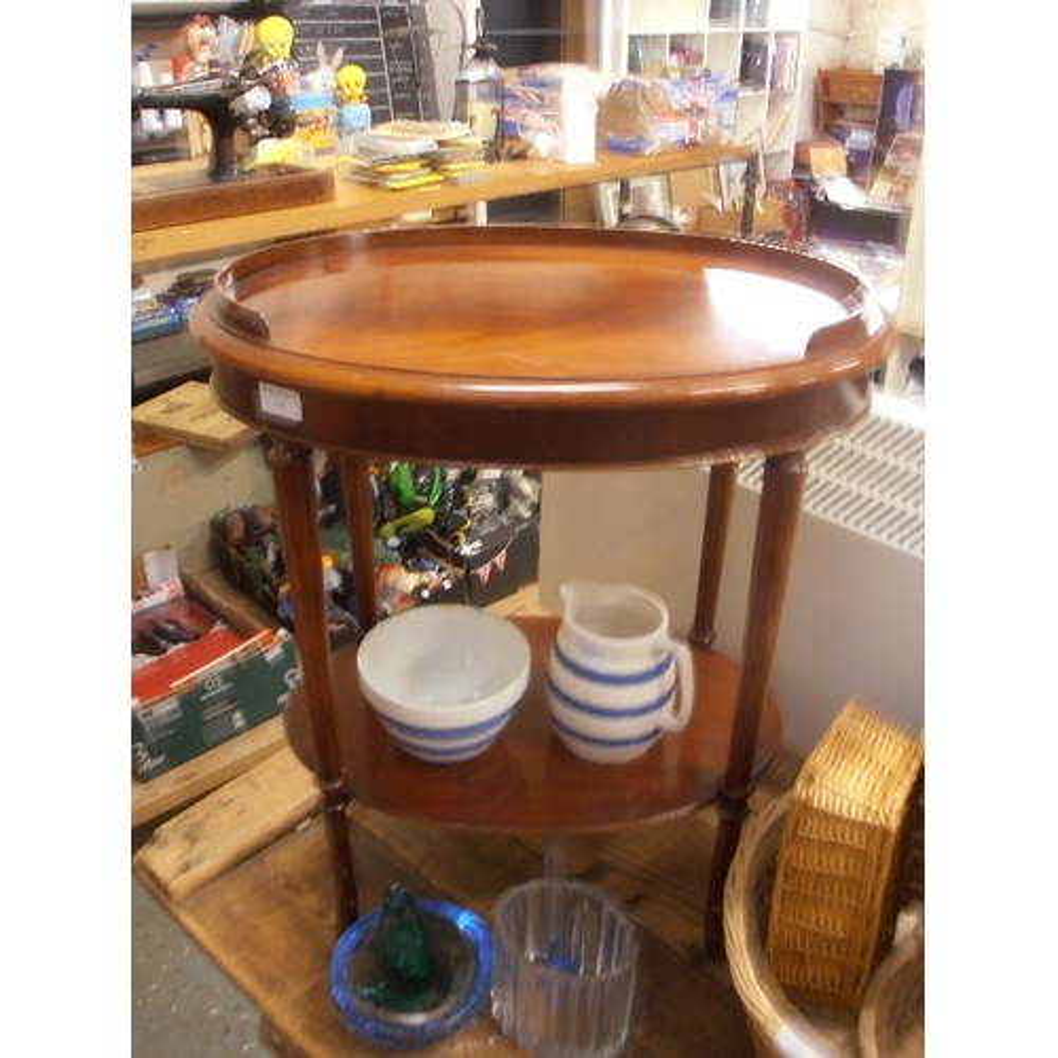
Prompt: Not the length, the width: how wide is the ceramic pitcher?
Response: 0.13 m.

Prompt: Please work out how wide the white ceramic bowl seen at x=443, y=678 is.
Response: 0.15 m.

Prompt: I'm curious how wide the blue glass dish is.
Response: 0.13 m.

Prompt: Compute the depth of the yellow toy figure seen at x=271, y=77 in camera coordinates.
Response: 2.04 m.

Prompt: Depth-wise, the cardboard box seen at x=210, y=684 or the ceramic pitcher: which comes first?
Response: The ceramic pitcher.

